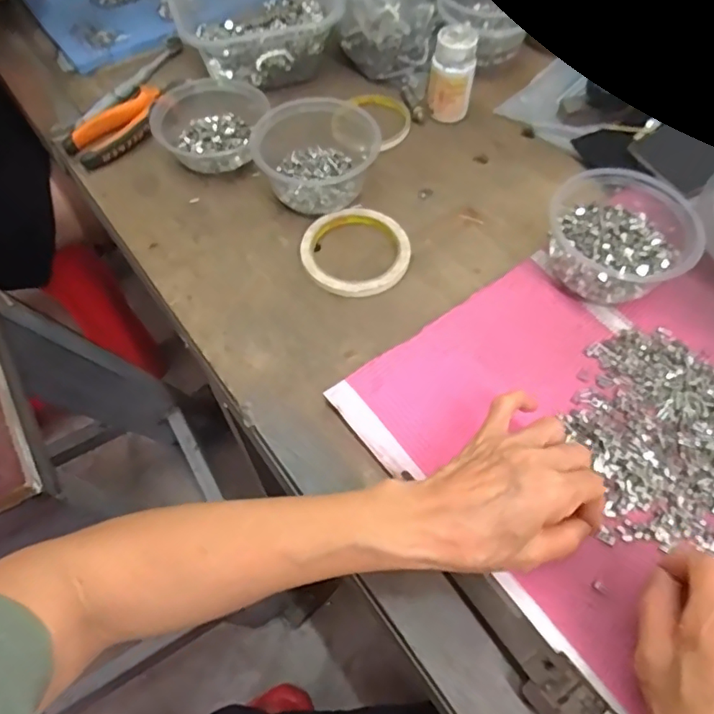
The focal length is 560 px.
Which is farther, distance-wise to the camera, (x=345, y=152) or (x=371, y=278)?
(x=345, y=152)

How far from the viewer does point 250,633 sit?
970 millimetres

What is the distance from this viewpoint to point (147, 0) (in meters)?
0.700

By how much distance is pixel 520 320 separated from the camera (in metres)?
0.469

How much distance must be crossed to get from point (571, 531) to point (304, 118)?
0.467 metres

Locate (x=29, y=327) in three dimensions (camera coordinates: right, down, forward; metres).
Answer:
(-0.401, -0.036, 0.688)

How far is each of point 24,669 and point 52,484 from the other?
10.82 inches

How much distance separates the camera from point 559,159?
0.568 meters

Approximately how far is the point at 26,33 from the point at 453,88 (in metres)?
0.510

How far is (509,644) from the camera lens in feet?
1.111

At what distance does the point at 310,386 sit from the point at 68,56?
51.0cm

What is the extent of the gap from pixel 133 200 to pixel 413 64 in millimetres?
340

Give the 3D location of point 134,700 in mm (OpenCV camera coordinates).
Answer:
(-357, 552, 902)

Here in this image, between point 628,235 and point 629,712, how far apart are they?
346mm

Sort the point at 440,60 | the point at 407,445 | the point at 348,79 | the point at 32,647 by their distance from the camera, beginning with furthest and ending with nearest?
the point at 348,79, the point at 440,60, the point at 407,445, the point at 32,647

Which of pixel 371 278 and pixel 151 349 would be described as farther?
pixel 151 349

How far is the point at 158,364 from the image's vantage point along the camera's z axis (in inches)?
49.38

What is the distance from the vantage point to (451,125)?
1.984 feet

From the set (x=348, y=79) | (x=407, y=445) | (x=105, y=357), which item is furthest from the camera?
(x=105, y=357)

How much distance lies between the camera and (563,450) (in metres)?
0.354

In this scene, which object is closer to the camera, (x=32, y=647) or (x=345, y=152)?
(x=32, y=647)

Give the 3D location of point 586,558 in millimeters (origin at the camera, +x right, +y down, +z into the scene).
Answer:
(150, 133, 369)

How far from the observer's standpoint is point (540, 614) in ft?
1.144
